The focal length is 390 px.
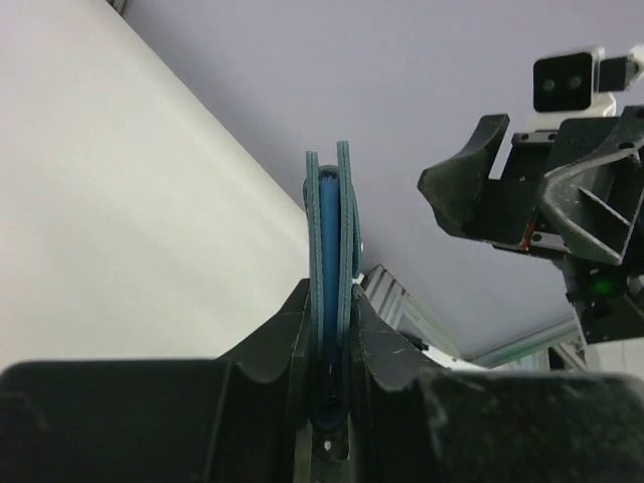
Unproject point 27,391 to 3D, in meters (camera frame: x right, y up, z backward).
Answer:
(-0.025, -0.013, -0.033)

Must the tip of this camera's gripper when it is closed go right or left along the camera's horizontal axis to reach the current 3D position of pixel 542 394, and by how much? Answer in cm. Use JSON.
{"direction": "right", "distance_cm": 1.7}

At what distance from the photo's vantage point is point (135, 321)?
17.62 inches

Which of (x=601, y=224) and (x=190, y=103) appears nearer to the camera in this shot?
(x=601, y=224)

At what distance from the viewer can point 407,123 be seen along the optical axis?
2.194 ft

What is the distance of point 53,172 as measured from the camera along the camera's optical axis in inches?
18.78

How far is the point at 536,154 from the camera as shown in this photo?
29.4 centimetres

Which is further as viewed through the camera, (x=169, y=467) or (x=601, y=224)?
(x=601, y=224)

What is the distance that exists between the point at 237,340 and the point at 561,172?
0.43 m

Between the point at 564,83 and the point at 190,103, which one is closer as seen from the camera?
the point at 564,83

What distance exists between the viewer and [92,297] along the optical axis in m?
0.43

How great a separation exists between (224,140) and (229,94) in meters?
0.11

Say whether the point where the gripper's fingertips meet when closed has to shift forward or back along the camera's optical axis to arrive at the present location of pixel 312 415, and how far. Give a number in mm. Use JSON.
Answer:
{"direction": "back", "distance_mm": 49}

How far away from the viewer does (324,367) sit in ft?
0.33

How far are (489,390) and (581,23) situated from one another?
2.183ft

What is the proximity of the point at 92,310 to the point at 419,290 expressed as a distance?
1.988 ft

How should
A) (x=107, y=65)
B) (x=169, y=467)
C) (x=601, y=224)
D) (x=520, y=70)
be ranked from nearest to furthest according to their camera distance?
1. (x=169, y=467)
2. (x=601, y=224)
3. (x=520, y=70)
4. (x=107, y=65)

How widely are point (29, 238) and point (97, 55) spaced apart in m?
0.36

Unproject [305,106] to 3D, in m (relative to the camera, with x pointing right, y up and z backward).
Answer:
(-0.040, 0.249, -0.718)

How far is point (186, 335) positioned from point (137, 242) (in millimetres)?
137

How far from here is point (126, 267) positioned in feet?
1.55

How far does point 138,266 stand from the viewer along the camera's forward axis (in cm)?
48.5

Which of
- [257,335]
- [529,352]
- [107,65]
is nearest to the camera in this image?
[257,335]

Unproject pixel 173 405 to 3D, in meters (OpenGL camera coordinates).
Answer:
(-0.013, -0.013, -0.032)

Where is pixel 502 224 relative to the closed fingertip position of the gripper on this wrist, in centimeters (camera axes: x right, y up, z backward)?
(12.3, 3.1, -12.7)

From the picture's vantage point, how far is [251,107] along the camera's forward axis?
29.83 inches

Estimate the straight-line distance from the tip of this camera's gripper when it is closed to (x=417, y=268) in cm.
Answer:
67.9
